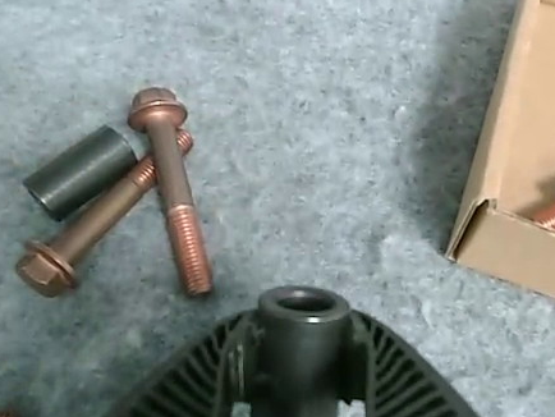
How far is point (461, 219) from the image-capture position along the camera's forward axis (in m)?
0.18

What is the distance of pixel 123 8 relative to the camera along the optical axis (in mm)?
255

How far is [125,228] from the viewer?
201 millimetres

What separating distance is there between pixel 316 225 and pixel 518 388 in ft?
0.27

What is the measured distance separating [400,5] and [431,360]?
164mm

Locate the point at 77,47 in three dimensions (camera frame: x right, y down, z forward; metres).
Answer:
(-0.080, -0.065, 0.243)

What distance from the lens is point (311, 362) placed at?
0.12 meters

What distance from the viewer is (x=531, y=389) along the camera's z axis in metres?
0.17

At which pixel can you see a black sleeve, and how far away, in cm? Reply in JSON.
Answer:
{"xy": [292, 357], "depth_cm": 11.5}

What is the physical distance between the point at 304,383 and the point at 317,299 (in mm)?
19

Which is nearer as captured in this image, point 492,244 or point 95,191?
point 492,244

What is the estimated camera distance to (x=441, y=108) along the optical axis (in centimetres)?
22.9

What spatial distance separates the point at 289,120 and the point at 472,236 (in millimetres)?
85

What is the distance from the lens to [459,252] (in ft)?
0.62

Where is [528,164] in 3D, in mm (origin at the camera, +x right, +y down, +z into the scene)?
(96, -17, 214)

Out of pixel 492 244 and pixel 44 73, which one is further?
pixel 44 73

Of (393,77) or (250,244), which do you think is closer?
(250,244)

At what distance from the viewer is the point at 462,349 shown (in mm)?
178
